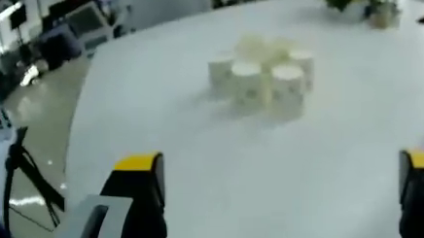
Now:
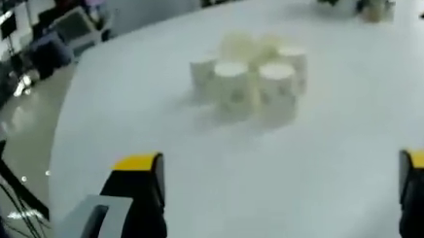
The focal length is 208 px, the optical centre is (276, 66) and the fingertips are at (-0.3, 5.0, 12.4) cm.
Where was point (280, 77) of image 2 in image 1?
[290, 78]
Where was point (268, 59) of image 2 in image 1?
[280, 61]
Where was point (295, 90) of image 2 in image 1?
[303, 90]
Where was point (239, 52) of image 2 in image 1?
[253, 54]
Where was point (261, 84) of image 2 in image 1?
[273, 84]
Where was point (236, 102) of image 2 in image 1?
[251, 98]
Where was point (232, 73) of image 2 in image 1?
[247, 73]
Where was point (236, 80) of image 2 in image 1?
[251, 79]
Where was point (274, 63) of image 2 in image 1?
[285, 65]
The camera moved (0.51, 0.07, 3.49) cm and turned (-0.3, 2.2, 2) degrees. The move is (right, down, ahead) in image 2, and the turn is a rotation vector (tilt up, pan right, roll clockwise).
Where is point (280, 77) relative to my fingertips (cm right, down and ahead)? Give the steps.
Match in image 1: (290, 78)
Lens distortion: small
Corrected for the turn = (290, 78) rotated by (0.3, -2.2, -2) degrees = (282, 77)
Parallax in x = 282 - 280 = 2 px, too small to triangulate
Estimated depth ≈ 28.5 cm
Right of the camera = (x - centre x) * depth / focal length = (280 - 276) * 28.5 / 208 = 0.5 cm
Down from the camera = (y - centre y) * depth / focal length = (77 - 66) * 28.5 / 208 = 1.5 cm
From the fingertips = (right, down, depth) - fingertips = (0.5, 1.5, 28.5) - (-0.3, 5.0, 12.4) = (0.8, -3.5, 16.1) cm
Between the fingers? no
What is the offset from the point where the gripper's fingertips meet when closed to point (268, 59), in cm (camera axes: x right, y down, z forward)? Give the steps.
Match in image 1: (280, 61)
Lens distortion: small
Corrected for the turn = (280, 61) rotated by (0.3, -2.2, -2) degrees = (272, 60)
Parallax in x = 272 - 268 = 4 px, too small to triangulate
Estimated depth ≈ 37.3 cm
Right of the camera = (x - centre x) * depth / focal length = (268 - 276) * 37.3 / 208 = -1.4 cm
Down from the camera = (y - centre y) * depth / focal length = (59 - 66) * 37.3 / 208 = -1.3 cm
From the fingertips = (right, down, depth) - fingertips = (-1.4, -1.3, 37.3) - (-0.3, 5.0, 12.4) = (-1.1, -6.3, 24.9) cm
Between the fingers? no
